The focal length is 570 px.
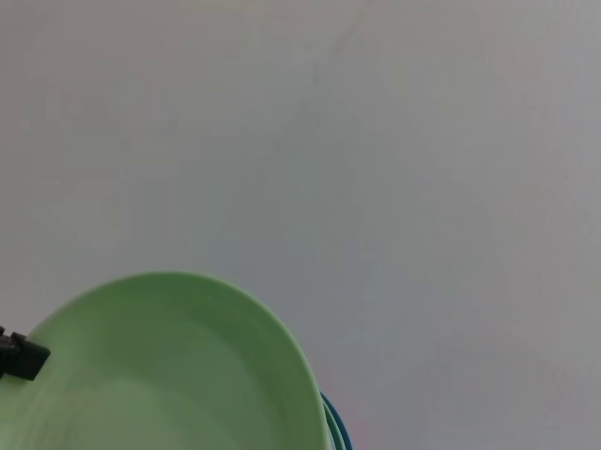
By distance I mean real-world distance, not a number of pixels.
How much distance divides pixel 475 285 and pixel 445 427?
0.132 meters

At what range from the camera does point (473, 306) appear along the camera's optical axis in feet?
1.756

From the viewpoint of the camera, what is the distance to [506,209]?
1.833 feet

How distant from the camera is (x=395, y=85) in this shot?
2.044ft

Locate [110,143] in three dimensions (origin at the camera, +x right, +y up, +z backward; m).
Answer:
(-0.220, 0.092, -0.640)

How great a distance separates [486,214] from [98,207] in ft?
1.331

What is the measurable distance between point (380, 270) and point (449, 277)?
0.065 metres

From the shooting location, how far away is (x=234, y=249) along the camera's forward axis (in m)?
0.587

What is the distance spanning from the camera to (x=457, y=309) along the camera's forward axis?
536 millimetres

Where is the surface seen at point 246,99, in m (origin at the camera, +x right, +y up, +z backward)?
(-0.068, 0.144, -0.645)

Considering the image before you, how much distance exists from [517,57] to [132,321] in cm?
48.3

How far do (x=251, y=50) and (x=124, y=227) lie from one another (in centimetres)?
25.1

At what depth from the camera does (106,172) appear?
0.629m

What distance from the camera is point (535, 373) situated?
1.670ft

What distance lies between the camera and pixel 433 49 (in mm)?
629

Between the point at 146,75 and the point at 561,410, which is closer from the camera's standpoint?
the point at 561,410

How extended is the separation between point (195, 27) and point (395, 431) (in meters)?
0.499

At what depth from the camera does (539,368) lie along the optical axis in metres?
0.510

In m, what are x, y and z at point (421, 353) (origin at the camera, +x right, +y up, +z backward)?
(0.106, -0.119, -0.530)
